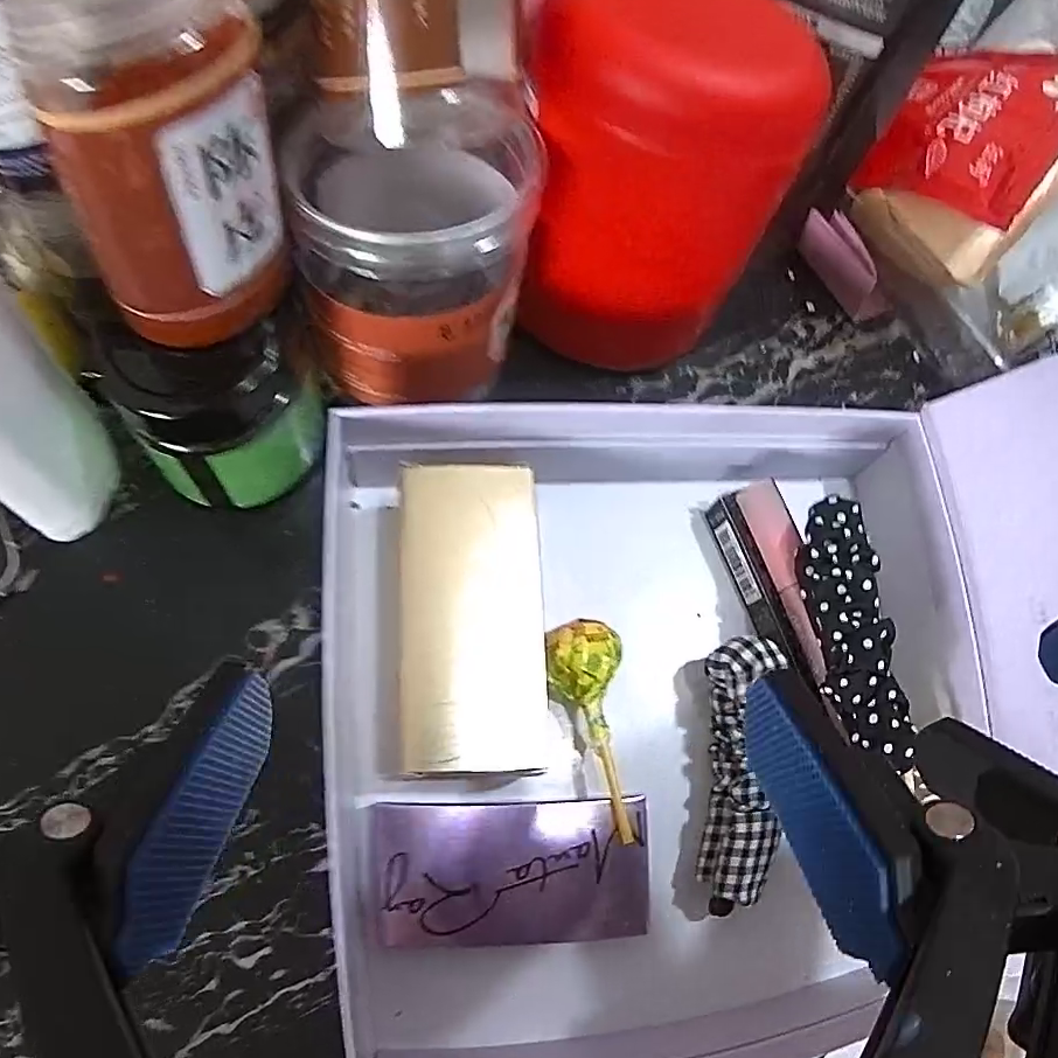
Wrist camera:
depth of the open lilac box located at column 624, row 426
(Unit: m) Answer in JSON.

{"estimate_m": 0.239}

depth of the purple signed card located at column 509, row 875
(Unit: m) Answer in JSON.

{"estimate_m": 0.202}

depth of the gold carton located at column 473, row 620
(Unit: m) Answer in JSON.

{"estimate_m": 0.214}

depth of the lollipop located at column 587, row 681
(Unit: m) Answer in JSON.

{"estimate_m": 0.226}

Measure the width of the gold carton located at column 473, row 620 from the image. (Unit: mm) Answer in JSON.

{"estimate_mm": 44}

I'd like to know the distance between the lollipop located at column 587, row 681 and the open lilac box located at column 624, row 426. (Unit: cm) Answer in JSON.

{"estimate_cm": 8.6}

